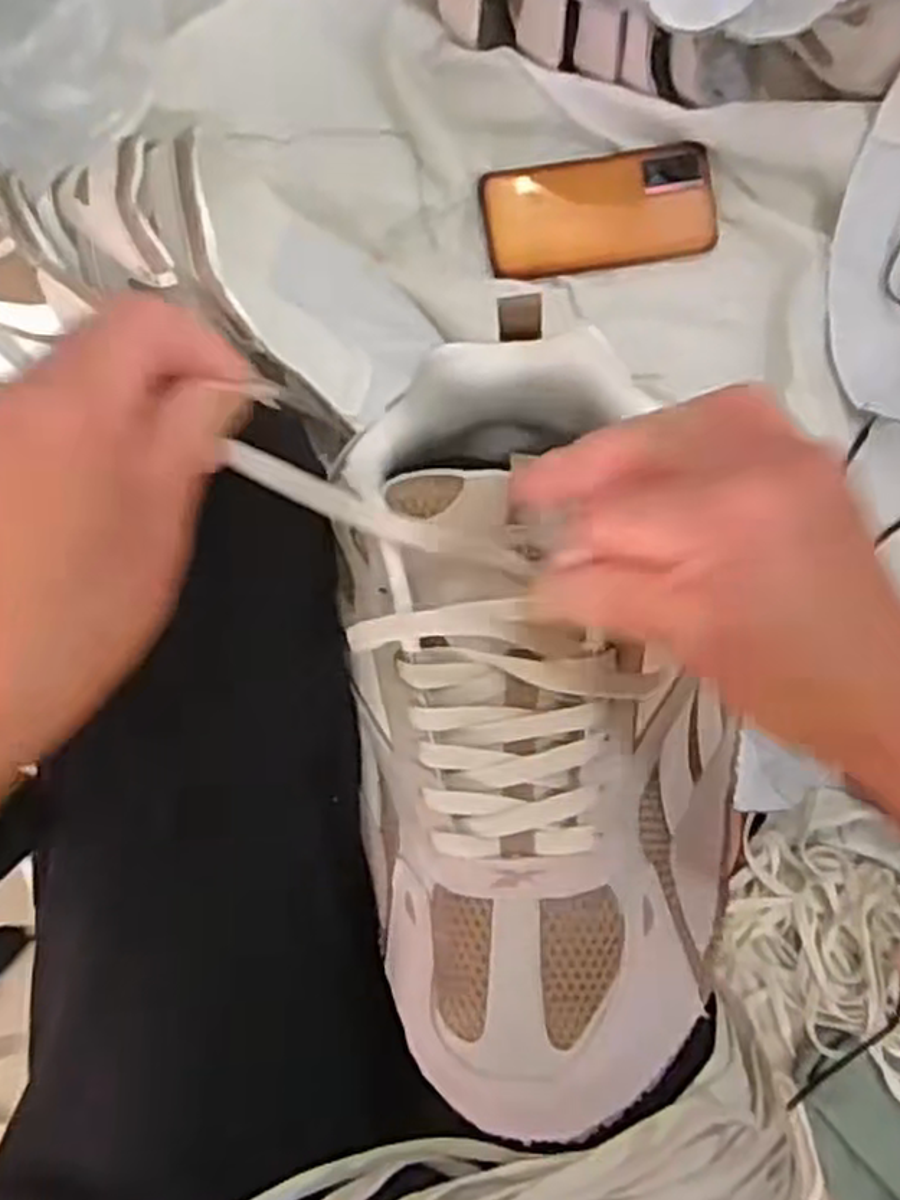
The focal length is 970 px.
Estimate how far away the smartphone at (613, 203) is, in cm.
69.9
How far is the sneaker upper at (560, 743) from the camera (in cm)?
33.5
